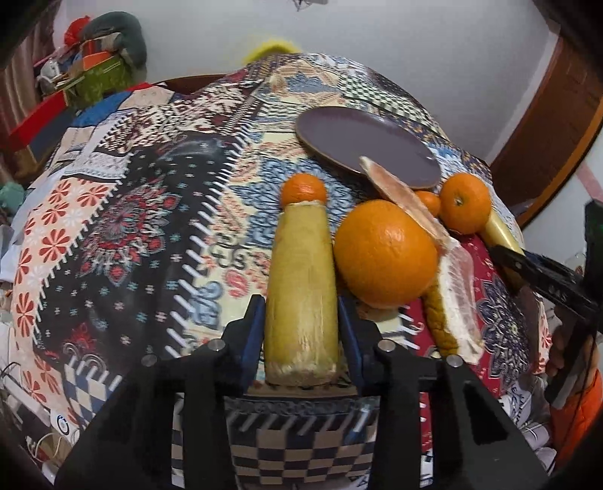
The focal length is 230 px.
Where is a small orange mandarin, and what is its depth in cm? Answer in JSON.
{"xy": [303, 189], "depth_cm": 16.4}
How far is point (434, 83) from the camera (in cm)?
115.9
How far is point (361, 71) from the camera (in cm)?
51.2
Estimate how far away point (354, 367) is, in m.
0.074
